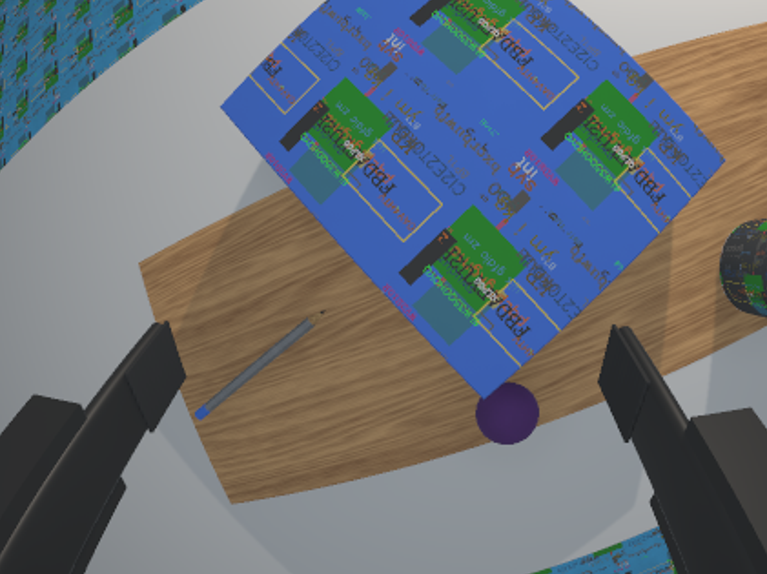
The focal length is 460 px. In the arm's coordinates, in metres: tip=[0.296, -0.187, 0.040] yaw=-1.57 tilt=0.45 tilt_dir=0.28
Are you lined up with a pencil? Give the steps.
Pencil: pixel (259, 365)
Going straight down, the gripper lands at: (436, 305)
Error right in the picture ≈ -0.133 m
Error up in the picture ≈ -0.054 m
Picture right, in the arm's axes = (cos(yaw), sin(yaw)) = (cos(-1.57), sin(-1.57)) = (0.001, -1.000)
Picture up, in the arm's axes = (-sin(yaw), cos(yaw)) = (1.000, 0.001)
Move = error right × picture right + error up × picture up = -0.133 × (0.001, -1.000) + (-0.054) × (1.000, 0.001) = (-0.054, 0.133) m
New position = tip + move = (0.296, -0.187) + (-0.054, 0.133) = (0.242, -0.054) m
Length of the move = √((-0.054)² + 0.133²) = 0.144 m
Lined up (within 0.02 m)? 0.144 ≥ 0.02, so no
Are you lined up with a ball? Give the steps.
Ball: pixel (507, 414)
Going straight down, the gripper lands at: (436, 305)
Error right in the picture ≈ 0.038 m
Error up in the picture ≈ -0.068 m
Picture right, in the arm's axes = (cos(yaw), sin(yaw)) = (cos(-1.57), sin(-1.57)) = (0.001, -1.000)
Picture up, in the arm's axes = (-sin(yaw), cos(yaw)) = (1.000, 0.001)
Move = error right × picture right + error up × picture up = 0.038 × (0.001, -1.000) + (-0.068) × (1.000, 0.001) = (-0.068, -0.038) m
New position = tip + move = (0.296, -0.187) + (-0.068, -0.038) = (0.228, -0.225) m
Length of the move = √((-0.068)² + (-0.038)²) = 0.078 m
Lined up (within 0.02 m)? 0.078 ≥ 0.02, so no
